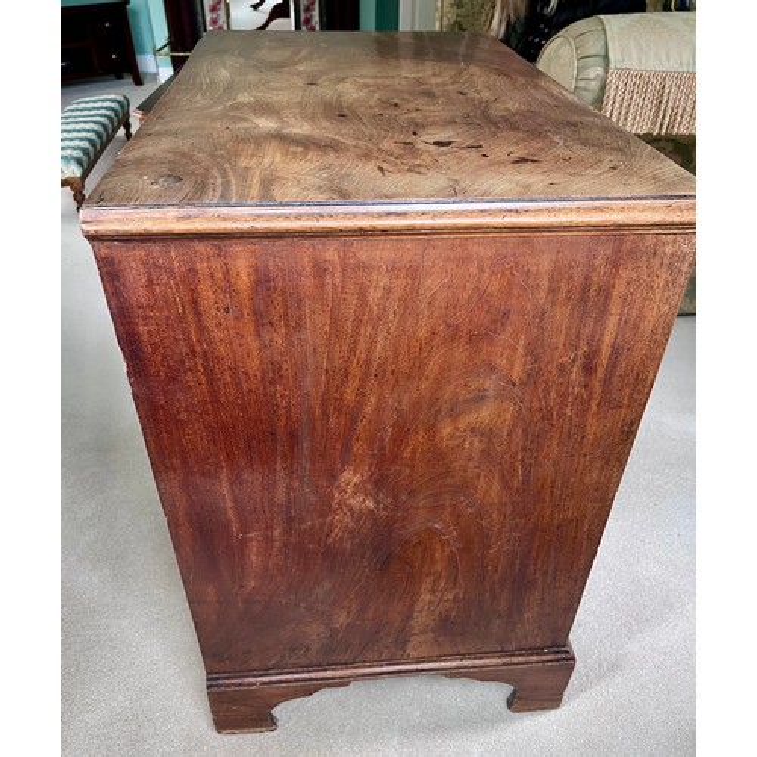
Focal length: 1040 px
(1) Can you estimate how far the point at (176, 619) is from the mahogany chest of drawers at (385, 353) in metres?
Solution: 0.87 m
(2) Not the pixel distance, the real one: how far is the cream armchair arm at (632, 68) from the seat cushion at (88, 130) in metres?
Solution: 2.01 m
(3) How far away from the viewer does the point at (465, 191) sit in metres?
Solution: 1.30 m
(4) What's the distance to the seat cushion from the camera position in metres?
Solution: 3.43 m
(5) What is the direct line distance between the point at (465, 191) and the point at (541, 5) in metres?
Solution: 1.61 m
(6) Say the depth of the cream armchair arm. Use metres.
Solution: 2.06 m
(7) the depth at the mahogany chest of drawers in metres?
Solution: 1.38 m
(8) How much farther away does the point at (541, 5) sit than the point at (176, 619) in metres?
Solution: 0.72 m
